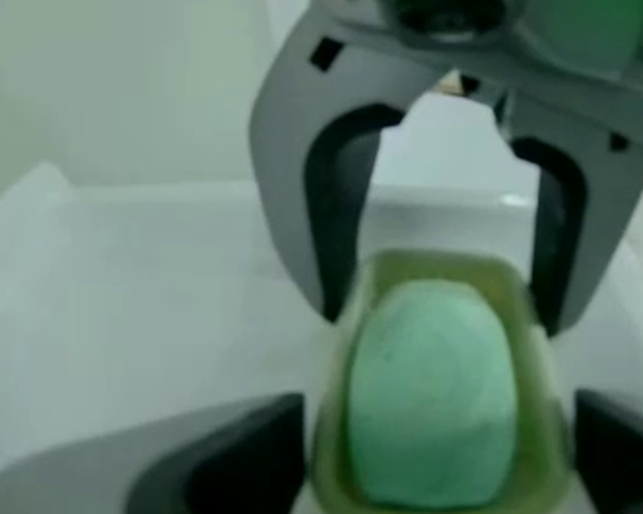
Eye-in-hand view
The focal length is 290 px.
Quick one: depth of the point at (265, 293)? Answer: It's about 16.6 centimeters away.
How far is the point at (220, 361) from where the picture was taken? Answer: The point at (220, 361) sits about 14.4 centimeters away.
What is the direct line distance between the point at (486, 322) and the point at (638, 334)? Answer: Around 8.4 centimeters, point to point.
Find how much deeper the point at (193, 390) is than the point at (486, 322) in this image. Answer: Around 6.6 centimeters deeper.
